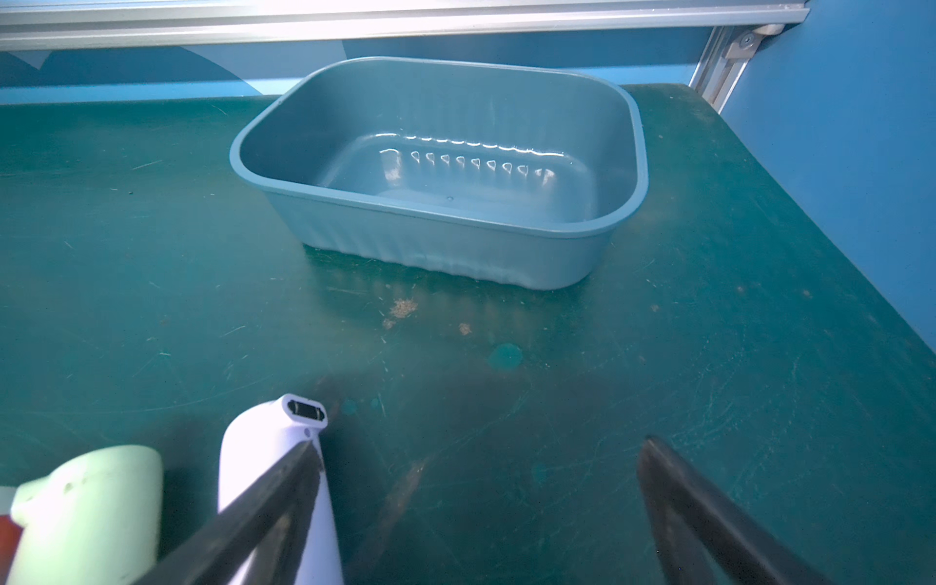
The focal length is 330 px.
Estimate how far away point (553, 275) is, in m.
0.196
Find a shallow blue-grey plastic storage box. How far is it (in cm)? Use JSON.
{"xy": [469, 169], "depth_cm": 29.5}
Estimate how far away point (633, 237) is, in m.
0.248
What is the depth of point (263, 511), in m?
0.074
